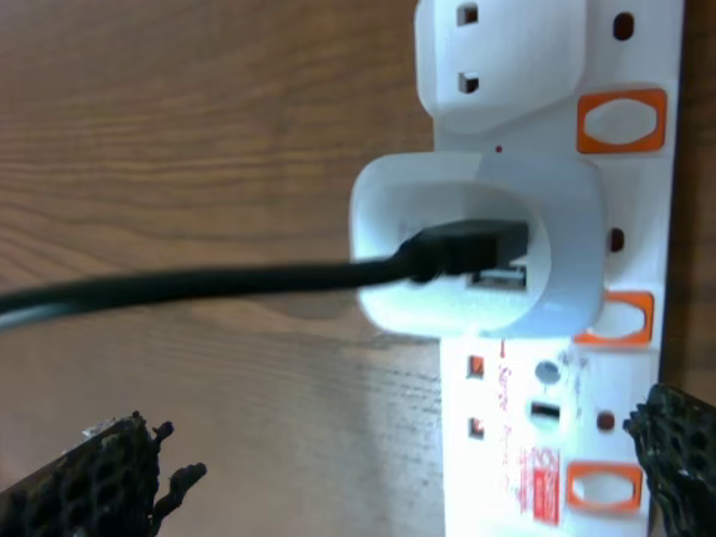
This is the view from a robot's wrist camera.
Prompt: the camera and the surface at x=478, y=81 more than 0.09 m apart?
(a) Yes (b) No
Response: a

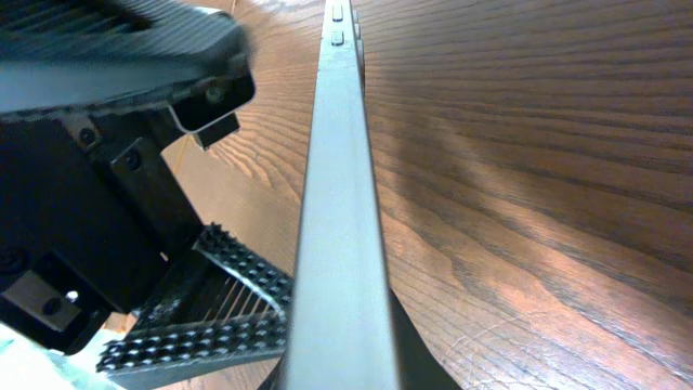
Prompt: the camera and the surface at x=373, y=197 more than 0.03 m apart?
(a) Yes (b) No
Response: a

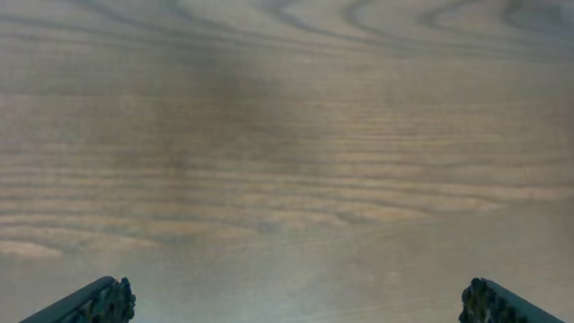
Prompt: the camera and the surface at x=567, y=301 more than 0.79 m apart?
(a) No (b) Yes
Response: a

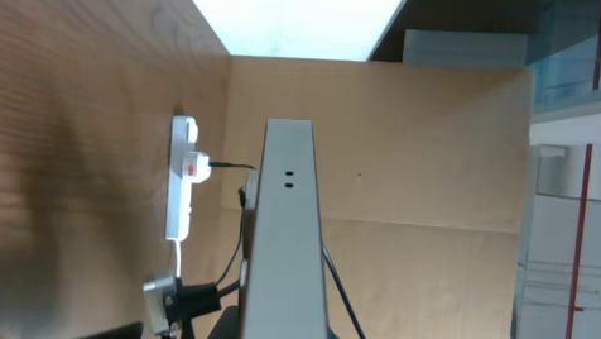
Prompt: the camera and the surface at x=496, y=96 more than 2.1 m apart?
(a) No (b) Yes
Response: a

